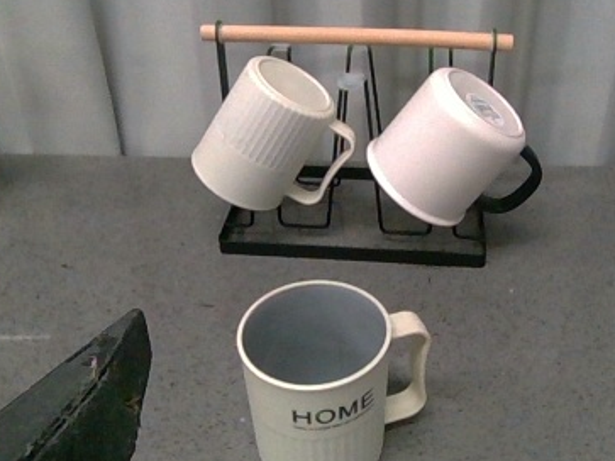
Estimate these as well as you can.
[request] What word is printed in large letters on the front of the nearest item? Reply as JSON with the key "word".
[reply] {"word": "HOME"}
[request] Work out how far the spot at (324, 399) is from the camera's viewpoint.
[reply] 13.6 in.
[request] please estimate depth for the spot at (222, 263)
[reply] 22.8 in.
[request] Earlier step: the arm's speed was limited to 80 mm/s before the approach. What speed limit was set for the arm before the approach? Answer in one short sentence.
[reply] The arm's speed was limited to 80 mm/s.
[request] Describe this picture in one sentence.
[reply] Two pale mugs hang on a black wire stand with a wooden bar, while a third mug stands upright in front on a grey speckled surface.
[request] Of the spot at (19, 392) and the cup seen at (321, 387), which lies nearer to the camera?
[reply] The cup seen at (321, 387).
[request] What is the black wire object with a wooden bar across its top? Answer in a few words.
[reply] A mug rack
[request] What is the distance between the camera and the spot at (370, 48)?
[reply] 21.8 in.
